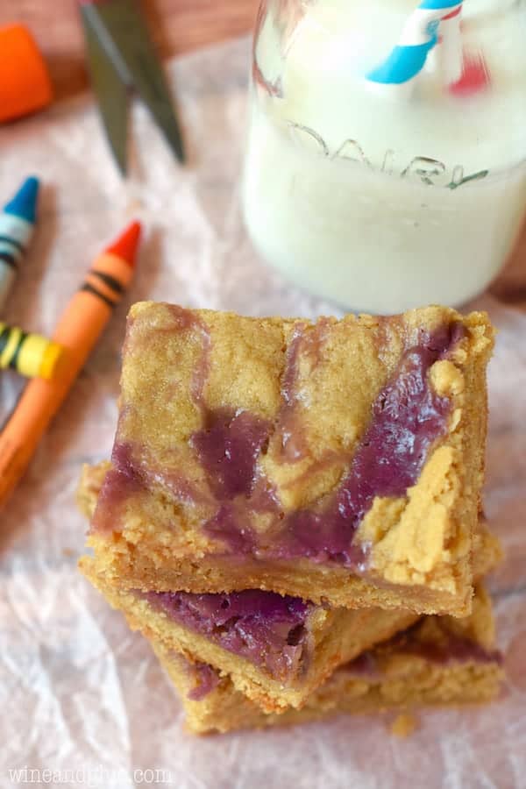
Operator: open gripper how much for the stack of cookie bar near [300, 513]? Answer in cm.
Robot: 7.5 centimetres.
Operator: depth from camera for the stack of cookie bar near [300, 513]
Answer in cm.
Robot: 24.5 centimetres.
